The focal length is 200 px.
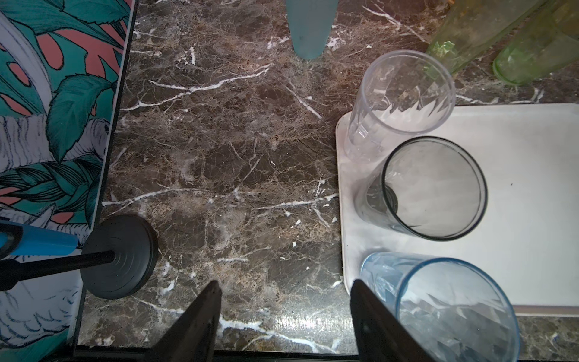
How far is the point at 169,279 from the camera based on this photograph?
0.994ft

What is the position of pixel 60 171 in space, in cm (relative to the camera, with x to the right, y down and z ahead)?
(-36.5, -0.6, 33.1)

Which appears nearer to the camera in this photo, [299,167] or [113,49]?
[299,167]

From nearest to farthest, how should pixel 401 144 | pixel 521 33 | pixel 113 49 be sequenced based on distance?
pixel 401 144 → pixel 521 33 → pixel 113 49

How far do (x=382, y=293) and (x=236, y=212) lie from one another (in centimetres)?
21.6

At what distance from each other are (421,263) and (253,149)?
26.2 cm

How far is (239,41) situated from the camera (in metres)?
0.39

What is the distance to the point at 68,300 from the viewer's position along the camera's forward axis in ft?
1.12

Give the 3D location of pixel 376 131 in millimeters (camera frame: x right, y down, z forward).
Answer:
(89, -40, 197)

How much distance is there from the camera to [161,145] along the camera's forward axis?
0.35m

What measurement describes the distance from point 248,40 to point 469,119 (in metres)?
0.40

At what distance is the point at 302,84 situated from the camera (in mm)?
358

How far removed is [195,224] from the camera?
12.51 inches

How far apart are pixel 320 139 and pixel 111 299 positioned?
392 millimetres

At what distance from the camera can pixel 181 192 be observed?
331 mm

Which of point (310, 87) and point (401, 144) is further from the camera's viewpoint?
point (310, 87)

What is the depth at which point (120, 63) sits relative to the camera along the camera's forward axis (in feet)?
1.49
